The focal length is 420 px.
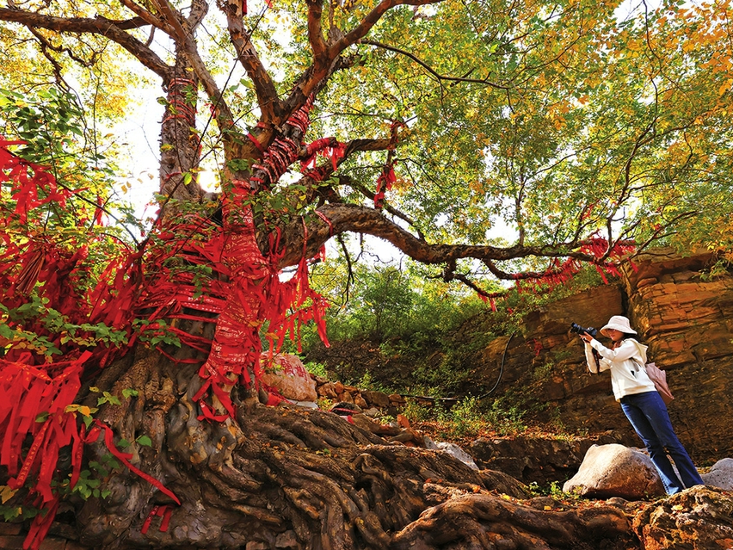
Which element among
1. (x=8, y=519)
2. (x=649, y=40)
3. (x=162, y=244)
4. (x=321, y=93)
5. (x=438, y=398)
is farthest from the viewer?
(x=438, y=398)

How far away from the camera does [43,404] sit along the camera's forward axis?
8.14 feet

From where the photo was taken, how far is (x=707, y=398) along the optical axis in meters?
6.38

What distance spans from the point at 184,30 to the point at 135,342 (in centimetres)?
279

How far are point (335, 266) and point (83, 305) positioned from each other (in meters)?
5.49

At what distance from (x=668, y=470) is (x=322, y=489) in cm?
282

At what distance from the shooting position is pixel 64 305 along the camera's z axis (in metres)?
3.13

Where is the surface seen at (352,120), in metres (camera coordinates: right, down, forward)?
(-0.24, -2.69, 7.35)

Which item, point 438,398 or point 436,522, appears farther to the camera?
point 438,398

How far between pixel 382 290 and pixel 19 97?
826 centimetres

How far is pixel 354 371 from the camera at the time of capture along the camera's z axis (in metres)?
9.75

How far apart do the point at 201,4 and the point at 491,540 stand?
700 cm

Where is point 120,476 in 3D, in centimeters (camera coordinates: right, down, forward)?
(-145, 119, 253)

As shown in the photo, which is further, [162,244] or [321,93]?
[321,93]

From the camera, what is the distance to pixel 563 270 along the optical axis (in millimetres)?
5670

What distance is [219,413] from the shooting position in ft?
10.0

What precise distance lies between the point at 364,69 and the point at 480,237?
3.24 m

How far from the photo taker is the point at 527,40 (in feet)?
16.3

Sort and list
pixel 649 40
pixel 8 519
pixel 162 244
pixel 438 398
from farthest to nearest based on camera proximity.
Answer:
pixel 438 398, pixel 649 40, pixel 162 244, pixel 8 519

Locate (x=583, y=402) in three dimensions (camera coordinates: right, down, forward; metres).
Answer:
(3.84, 2.25, 7.32)

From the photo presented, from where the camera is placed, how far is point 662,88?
234 inches

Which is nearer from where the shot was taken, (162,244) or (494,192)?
(162,244)

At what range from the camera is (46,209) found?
284cm
